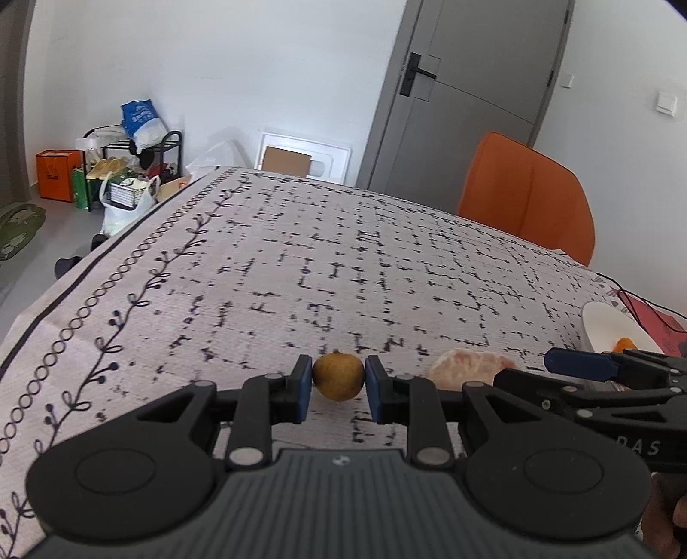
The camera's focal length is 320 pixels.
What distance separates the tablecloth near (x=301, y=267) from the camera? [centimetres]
About 25.2 cm.
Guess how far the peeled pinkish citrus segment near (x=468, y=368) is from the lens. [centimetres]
Somewhere near 18.8 cm.
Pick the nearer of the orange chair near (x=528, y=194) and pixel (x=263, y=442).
Going with pixel (x=263, y=442).
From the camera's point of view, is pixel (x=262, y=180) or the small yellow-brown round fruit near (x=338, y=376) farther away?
Pixel (x=262, y=180), by depth.
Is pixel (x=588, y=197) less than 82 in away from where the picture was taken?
Yes
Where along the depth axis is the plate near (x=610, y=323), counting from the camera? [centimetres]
The plate near (x=610, y=323) sits about 26.6 cm away.
